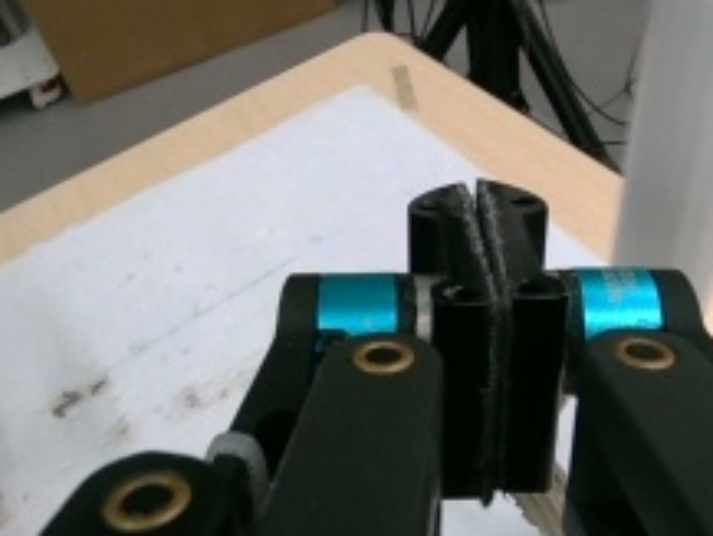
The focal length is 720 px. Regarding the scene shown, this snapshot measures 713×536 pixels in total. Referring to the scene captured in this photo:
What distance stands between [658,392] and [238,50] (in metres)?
2.08

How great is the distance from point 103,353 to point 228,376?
8.1cm

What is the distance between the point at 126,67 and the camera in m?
1.93

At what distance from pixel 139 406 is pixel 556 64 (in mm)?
1178

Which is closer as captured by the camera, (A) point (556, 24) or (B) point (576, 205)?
(B) point (576, 205)

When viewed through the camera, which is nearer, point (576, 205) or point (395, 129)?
point (576, 205)

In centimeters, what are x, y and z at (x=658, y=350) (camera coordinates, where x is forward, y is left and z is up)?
(7.4, -3.3, -0.9)

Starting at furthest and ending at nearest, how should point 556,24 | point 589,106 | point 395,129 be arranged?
point 556,24, point 589,106, point 395,129

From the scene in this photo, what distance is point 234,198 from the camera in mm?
490

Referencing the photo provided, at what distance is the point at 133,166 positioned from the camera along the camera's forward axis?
0.57m

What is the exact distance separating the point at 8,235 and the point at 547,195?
384mm

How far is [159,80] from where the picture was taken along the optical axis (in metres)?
1.99

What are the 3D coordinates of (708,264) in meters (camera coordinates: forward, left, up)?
(0.123, -0.063, 0.001)

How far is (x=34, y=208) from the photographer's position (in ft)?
1.82

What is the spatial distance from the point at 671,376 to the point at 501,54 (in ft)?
4.67

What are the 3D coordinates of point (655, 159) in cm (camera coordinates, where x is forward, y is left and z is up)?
(11.5, -4.9, 1.8)

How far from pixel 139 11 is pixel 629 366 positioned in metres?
1.98

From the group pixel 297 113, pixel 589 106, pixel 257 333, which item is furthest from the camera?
pixel 589 106

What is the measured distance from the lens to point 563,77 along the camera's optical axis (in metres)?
1.36

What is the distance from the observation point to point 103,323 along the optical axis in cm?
43.3

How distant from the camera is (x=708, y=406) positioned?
2.54 inches

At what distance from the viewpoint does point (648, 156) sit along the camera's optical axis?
0.12 m

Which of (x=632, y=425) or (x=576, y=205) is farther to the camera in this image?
(x=576, y=205)
